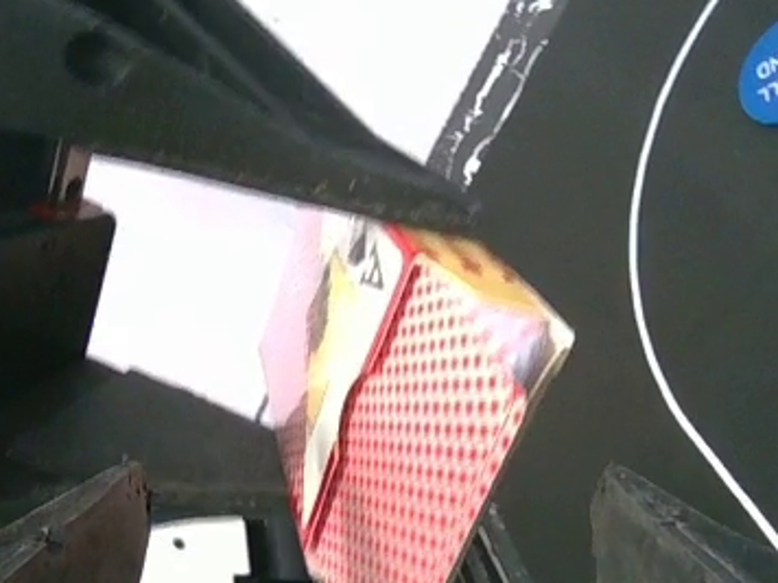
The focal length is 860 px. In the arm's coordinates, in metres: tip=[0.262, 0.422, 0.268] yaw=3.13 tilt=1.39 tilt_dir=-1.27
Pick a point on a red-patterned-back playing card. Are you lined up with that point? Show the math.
Red-patterned-back playing card: at (409, 350)
Where the gripper would land if lowered vertically: (368, 485)
Offset right in the image: about 0.015 m
Offset up in the image: about 0.019 m
Image right, in the arm's axes = (cos(yaw), sin(yaw)) = (cos(3.13), sin(3.13)) = (-1.000, 0.012)
Image up, in the arm's axes = (-sin(yaw), cos(yaw)) = (-0.012, -1.000)
Move = offset right * image right + offset up * image up = 0.015 * (-1.000, 0.012) + 0.019 * (-0.012, -1.000) = (-0.015, -0.019) m
New position = tip + move = (0.262, 0.422) + (-0.015, -0.019) = (0.247, 0.403) m
Length of the move = sqrt((-0.015)^2 + (-0.019)^2) = 0.024 m
Lined up (within 0.02 m)? 0.024 >= 0.02, so no
